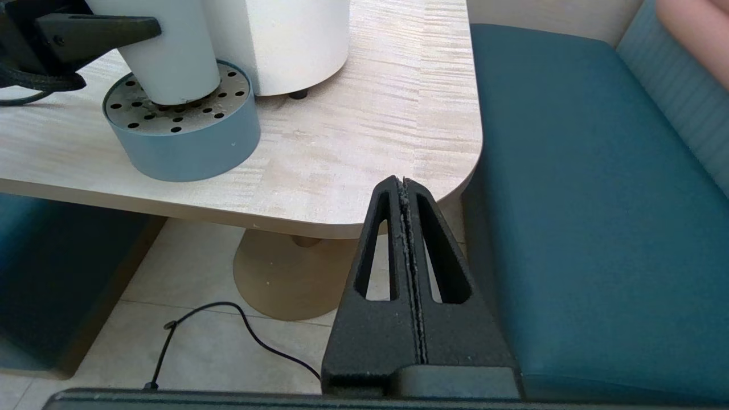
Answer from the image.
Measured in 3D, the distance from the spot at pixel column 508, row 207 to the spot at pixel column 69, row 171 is twenty-seven inches.
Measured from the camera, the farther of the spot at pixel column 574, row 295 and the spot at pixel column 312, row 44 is the spot at pixel column 574, row 295.
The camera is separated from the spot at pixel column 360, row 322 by three inches.
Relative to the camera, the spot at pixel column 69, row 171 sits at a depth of twelve inches.
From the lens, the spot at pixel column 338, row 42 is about sixteen inches away.
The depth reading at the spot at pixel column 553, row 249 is twenty-six inches.
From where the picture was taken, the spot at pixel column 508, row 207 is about twenty-nine inches away.
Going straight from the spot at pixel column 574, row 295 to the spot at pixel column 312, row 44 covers twenty-two inches.
